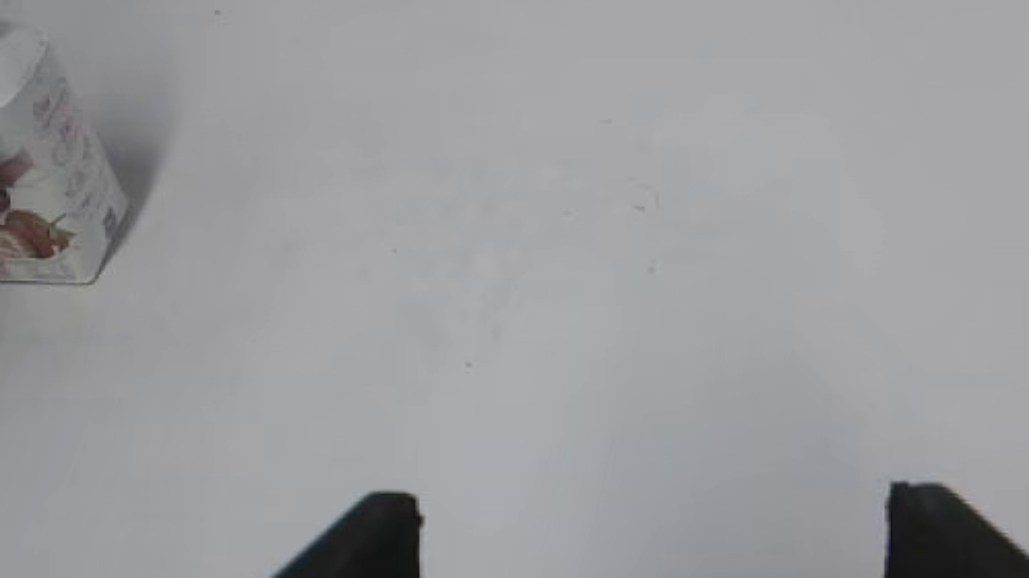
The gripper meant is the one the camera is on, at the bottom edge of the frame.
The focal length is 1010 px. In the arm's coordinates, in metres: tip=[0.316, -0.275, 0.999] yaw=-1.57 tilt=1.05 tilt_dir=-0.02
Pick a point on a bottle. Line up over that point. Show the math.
Bottle: at (44, 182)
Where the gripper would land: below the image
Error right in the image ≈ -0.231 m
Error up in the image ≈ 0.247 m
Image right, in the arm's axes = (cos(yaw), sin(yaw)) = (cos(-1.57), sin(-1.57)) = (0.001, -1.000)
Image up, in the arm's axes = (-sin(yaw), cos(yaw)) = (1.000, 0.001)
Move = error right × image right + error up × image up = -0.231 × (0.001, -1.000) + 0.247 × (1.000, 0.001) = (0.247, 0.231) m
Target = tip + move = (0.316, -0.275) + (0.247, 0.231) = (0.563, -0.044) m
Distance to move = √(0.247² + 0.231²) = 0.338 m
Already lined up (within 0.02 m)? 0.338 ≥ 0.02, so no
